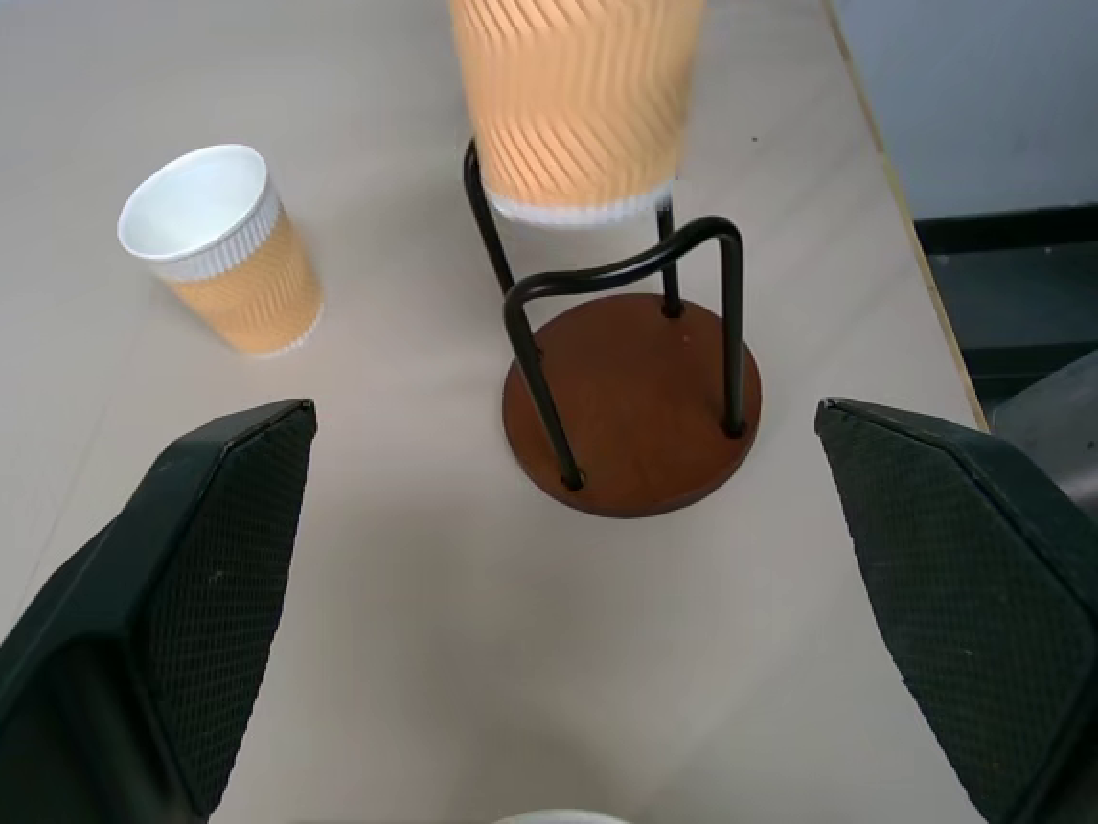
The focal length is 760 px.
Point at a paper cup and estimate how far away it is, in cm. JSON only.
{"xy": [236, 267], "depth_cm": 32.8}
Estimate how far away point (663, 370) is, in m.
0.312
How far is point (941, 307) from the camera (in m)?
0.303
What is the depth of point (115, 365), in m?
0.402
